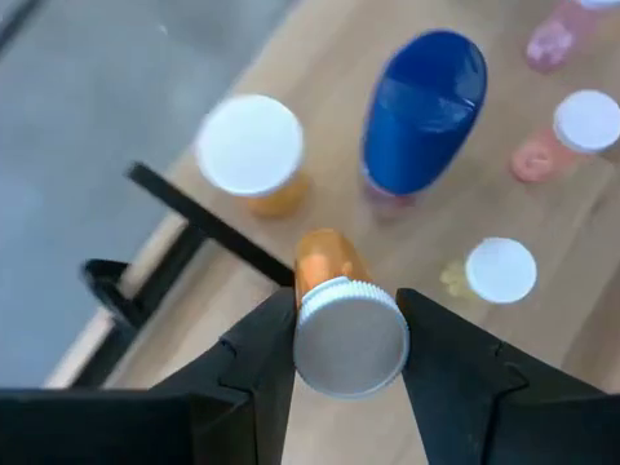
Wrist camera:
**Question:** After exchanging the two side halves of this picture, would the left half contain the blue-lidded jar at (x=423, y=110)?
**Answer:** Yes

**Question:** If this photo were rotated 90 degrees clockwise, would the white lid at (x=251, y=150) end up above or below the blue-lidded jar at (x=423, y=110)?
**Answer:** Above

